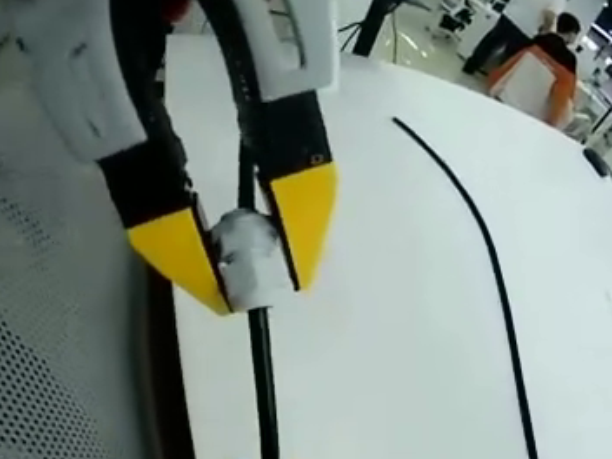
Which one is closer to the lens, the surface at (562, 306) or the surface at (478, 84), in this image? surface at (562, 306)
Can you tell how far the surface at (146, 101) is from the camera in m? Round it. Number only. 0.09
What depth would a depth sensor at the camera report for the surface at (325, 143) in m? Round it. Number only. 0.10
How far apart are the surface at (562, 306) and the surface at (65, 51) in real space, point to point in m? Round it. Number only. 0.46
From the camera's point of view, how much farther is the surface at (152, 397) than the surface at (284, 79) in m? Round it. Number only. 0.09
